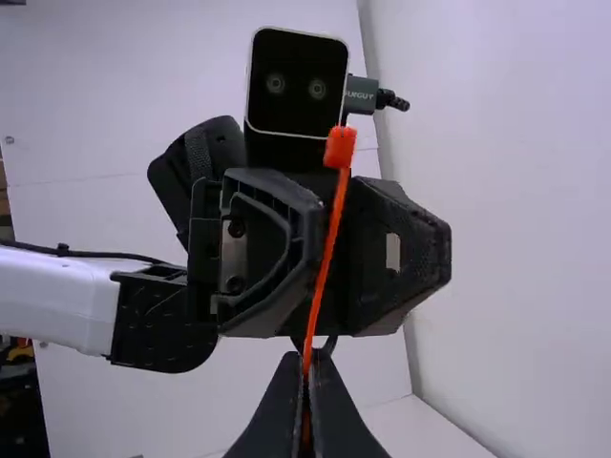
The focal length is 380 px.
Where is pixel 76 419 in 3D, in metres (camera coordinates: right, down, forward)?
(-0.447, 0.362, 0.721)

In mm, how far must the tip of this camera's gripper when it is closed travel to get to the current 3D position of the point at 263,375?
778

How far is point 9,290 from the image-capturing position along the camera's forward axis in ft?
0.76

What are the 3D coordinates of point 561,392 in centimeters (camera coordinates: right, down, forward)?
(37.0, 23.1, 53.7)

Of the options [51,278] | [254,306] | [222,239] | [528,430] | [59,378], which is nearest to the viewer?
[254,306]

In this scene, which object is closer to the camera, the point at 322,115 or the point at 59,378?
the point at 322,115

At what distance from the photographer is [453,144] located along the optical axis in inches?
27.22

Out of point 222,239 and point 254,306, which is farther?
point 222,239

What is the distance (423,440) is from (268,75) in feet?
2.56

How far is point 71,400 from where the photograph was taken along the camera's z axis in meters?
0.72

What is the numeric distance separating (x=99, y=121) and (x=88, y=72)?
10.0 cm

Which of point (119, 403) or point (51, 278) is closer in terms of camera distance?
point (51, 278)

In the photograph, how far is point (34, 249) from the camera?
271 millimetres

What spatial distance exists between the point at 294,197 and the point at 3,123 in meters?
0.84

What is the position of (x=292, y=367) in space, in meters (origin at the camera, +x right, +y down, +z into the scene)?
(-0.003, 0.029, 0.080)

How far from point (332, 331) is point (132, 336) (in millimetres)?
140

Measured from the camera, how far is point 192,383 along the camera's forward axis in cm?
77.8

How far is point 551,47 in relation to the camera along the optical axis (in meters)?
0.49

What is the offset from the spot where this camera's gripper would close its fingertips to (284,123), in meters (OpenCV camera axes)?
(-0.011, -0.084, 0.072)

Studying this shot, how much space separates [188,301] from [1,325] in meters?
0.16

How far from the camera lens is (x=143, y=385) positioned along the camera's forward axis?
0.75 m

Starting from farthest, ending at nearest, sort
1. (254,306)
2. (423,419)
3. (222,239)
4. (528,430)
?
(423,419) > (528,430) > (222,239) > (254,306)

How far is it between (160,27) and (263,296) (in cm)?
83.7

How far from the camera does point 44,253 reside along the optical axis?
0.859 feet

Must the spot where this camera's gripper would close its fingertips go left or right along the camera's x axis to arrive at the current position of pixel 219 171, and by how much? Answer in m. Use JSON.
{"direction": "left", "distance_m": 0.054}

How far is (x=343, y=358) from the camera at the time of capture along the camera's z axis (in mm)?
866

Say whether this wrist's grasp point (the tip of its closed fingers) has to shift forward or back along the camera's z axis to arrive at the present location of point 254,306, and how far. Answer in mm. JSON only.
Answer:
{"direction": "forward", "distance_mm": 34}
